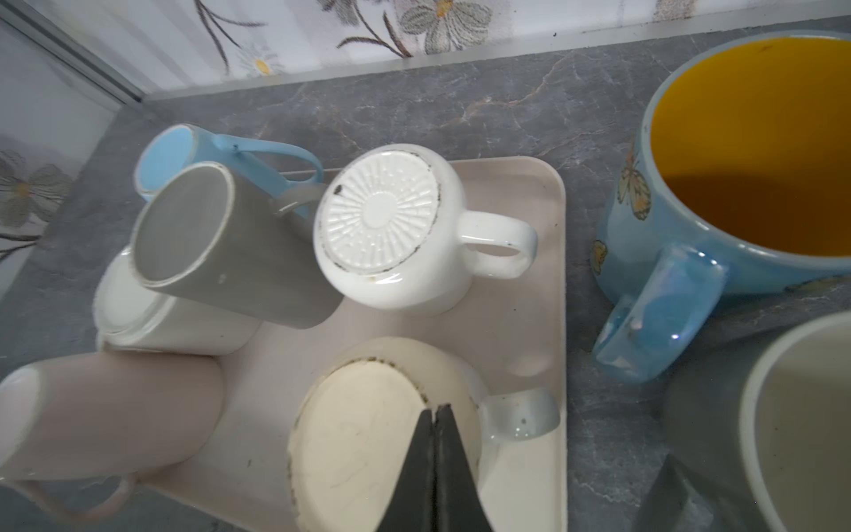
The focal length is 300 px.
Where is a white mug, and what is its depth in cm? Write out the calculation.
Location: (397, 229)
Opposite edges: (367, 305), (461, 184)
Apparent span = √((461 - 367)² + (305 - 184)²) = 153 px
Real span ≈ 7.8 cm
Depth = focal length · real span / apparent span = 300 · 7.8 / 153 = 15.3 cm
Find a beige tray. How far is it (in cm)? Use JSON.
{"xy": [503, 327], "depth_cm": 20.8}
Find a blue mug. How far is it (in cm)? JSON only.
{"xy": [184, 145], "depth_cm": 21.3}
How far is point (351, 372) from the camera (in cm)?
13.0
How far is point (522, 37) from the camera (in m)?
0.32
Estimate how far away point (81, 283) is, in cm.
37.4
